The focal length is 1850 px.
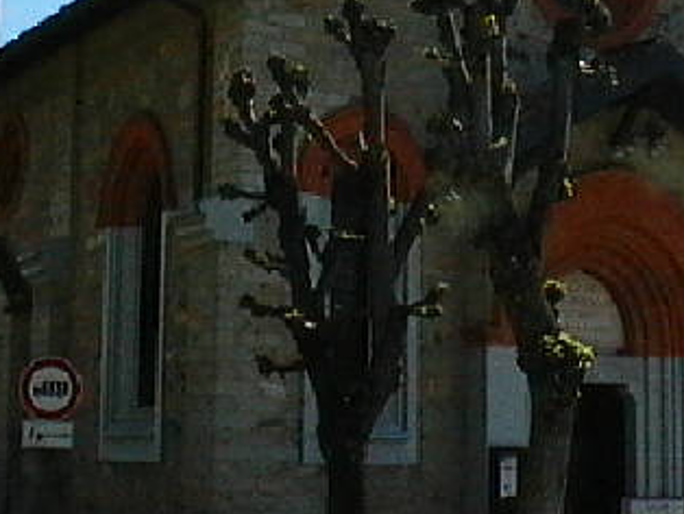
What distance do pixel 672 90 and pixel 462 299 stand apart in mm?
3097

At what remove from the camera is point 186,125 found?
17.9 m

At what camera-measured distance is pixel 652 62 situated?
1790 cm

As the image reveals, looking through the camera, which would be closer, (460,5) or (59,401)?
(460,5)

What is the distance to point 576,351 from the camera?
11798mm

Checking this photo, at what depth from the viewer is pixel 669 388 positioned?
1896cm

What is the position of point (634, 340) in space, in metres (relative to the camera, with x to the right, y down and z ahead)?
(3.02, 0.86, 19.10)

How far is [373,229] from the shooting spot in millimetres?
13837

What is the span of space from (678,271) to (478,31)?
722 centimetres

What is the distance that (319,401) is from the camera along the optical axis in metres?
13.8

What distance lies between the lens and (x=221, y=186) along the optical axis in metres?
16.0

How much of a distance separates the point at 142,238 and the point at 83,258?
1243 mm

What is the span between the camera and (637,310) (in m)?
19.1

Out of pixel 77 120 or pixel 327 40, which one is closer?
pixel 327 40

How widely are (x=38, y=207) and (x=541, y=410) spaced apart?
11293 millimetres

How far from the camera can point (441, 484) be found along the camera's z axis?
57.6 ft

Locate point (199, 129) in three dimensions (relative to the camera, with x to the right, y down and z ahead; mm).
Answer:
(-1350, -1206, 17500)

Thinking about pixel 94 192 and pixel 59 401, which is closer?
pixel 59 401

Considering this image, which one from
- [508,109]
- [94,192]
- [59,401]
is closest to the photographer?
[508,109]

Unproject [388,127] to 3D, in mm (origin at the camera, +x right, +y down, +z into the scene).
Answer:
(440, -1218, 17359)

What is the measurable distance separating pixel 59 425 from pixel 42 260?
550 cm

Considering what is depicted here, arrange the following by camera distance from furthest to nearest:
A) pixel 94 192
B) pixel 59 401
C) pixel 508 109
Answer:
pixel 94 192 → pixel 59 401 → pixel 508 109

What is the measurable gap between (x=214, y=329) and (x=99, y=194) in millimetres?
3891
